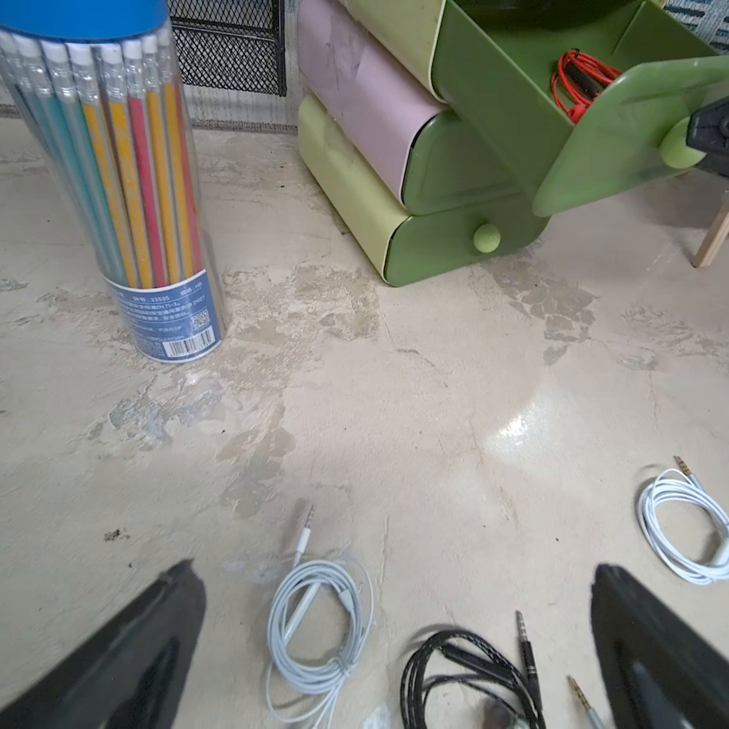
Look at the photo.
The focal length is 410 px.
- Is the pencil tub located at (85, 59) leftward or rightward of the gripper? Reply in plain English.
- Should be left.
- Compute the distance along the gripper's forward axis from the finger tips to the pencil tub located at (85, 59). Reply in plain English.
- 12.1 cm.
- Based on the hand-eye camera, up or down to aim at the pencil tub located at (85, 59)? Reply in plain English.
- Up, as the camera sees it.
